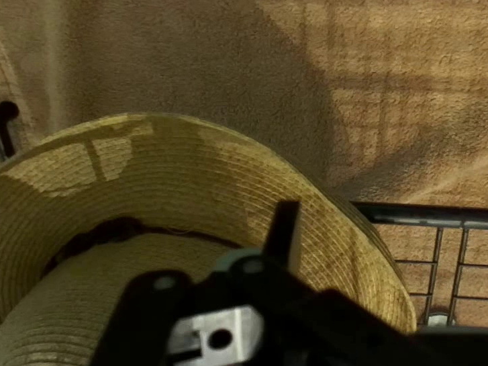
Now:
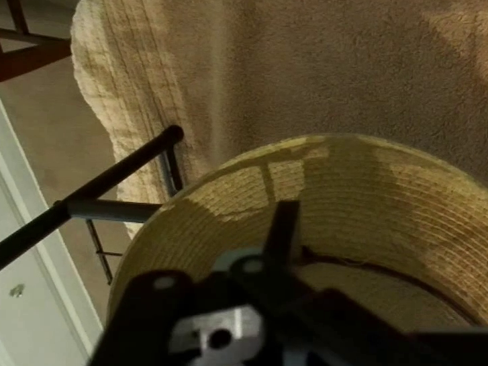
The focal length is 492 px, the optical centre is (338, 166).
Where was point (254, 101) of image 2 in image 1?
[94, 79]
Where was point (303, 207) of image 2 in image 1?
[131, 181]
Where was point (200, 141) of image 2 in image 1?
[37, 118]
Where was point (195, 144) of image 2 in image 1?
[32, 122]
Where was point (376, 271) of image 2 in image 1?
[200, 238]
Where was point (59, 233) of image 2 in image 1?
out of view
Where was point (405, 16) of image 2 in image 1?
[240, 3]
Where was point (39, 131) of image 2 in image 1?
out of view
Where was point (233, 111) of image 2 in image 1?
[73, 88]
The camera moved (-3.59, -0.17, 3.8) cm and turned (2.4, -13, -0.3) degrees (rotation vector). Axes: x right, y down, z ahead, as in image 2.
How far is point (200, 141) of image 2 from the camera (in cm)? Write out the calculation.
Same point in image 1: (37, 118)
Lens distortion: small
Without the rotation = (37, 118) rotated by (-2.4, 13, 0.3) degrees = (175, 141)
Parallax in x = 175 − 200 = -25 px
Pixels from centre = 175 − 338 = -163 px
Depth = (focal length × move right − pixels from centre × move ahead) / parallax = (492 × (-3.59) − (-163) × 3.8) / (-25) = (-1766.28 − (-619.4)) / (-25) = -1146.88 / (-25) = 45.9 cm
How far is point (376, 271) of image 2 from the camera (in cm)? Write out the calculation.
Same point in image 1: (200, 238)
Lens distortion: small
Without the rotation = (200, 238) rotated by (-2.4, 13, 0.3) degrees = (314, 256)
Parallax in x = 314 − 376 = -62 px
Pixels from centre = 314 − 338 = -24 px
Depth = (focal length × move right − pixels from centre × move ahead) / parallax = (492 × (-3.59) − (-24) × 3.8) / (-62) = (-1766.28 − (-91.2)) / (-62) = -1675.08 / (-62) = 27.0 cm
